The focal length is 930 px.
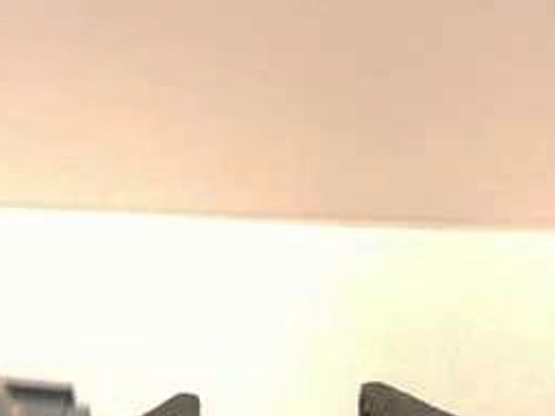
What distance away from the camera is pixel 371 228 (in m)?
0.626

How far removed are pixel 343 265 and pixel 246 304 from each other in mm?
70

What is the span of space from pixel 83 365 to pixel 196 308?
7.8 cm

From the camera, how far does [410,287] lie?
58.5 centimetres

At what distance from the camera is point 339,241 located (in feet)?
2.021

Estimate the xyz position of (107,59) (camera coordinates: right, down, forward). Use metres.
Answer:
(-0.103, -0.089, 0.558)

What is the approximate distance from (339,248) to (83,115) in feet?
0.611

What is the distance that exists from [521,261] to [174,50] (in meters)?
0.258

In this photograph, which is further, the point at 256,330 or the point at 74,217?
the point at 74,217

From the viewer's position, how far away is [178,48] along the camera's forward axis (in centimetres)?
55.3

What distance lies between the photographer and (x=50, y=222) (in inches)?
24.75

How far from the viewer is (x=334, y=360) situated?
0.541 m

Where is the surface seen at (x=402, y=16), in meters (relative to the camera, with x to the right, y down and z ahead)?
(0.070, -0.109, 0.537)

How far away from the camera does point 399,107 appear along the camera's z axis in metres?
0.574

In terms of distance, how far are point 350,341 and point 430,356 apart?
4.8cm

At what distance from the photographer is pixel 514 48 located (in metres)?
0.548

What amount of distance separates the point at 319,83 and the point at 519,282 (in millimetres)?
178

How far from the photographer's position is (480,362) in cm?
54.0

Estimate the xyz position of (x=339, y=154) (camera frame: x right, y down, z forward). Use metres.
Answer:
(0.039, -0.033, 0.596)
